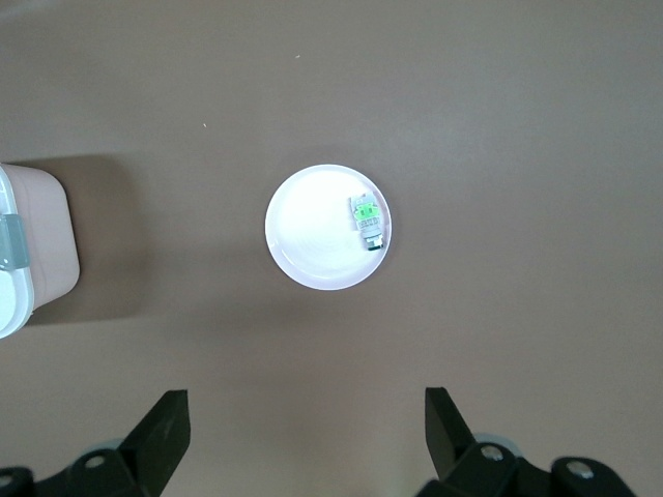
Query: Could you check which is nearer to the camera, the surface at column 381, row 408 or the surface at column 440, row 32?
Result: surface at column 440, row 32
Query: i need the depth for the pink plate at column 310, row 233
(in cm)
Result: 60.1
Query: Let me know the depth of the surface at column 321, row 233. (in cm)
Result: 60.0
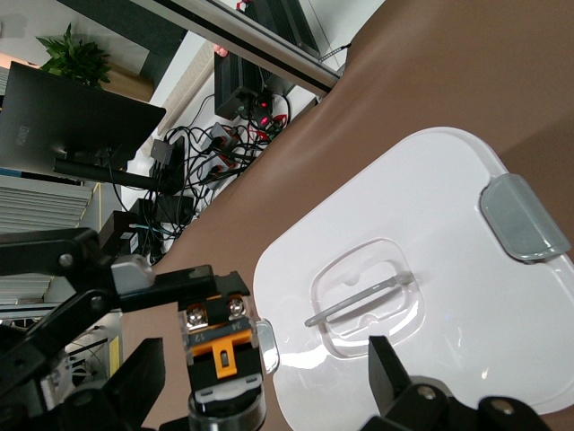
Query: Could you check which is nearer to the camera, the orange switch at column 217, row 345 or the surface at column 333, row 294?
Result: orange switch at column 217, row 345
Query: i need the depth for the surface at column 327, row 400
(in cm)
Result: 35.2
Query: Let me know the depth of the surface at column 53, row 349. (in cm)
Result: 16.1
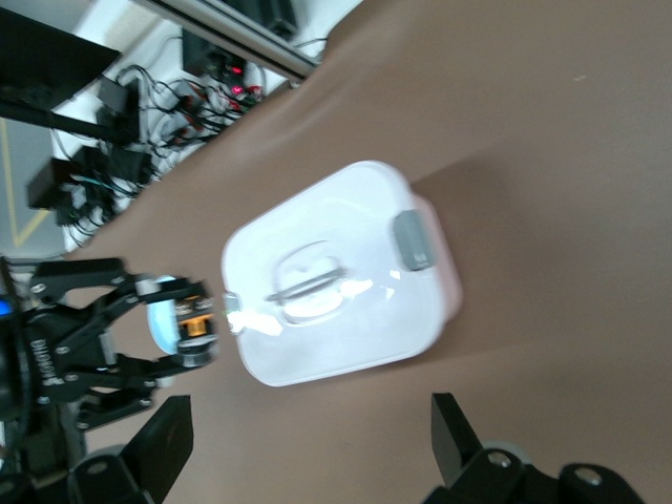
Query: Could you check which is nearer to the camera, the orange switch at column 194, row 319 or the surface at column 76, row 154?
Result: orange switch at column 194, row 319
Query: i need the depth for the surface at column 644, row 23
(in cm)
Result: 44.7
Query: Let me know the depth of the surface at column 487, row 271. (in cm)
Result: 54.6
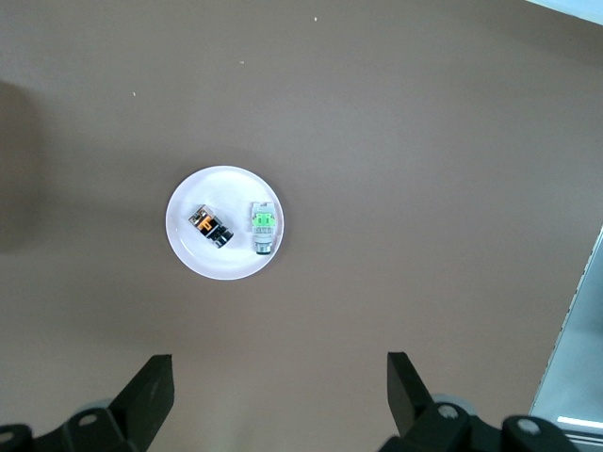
Query: Could you check which is nearer to the camera, the surface at column 322, row 386 or the surface at column 397, row 422?
Result: surface at column 397, row 422
Query: i need the depth for the pink plate at column 226, row 264
(in cm)
Result: 60.3
Query: Let me know the depth of the surface at column 180, row 343. (in cm)
Result: 62.7
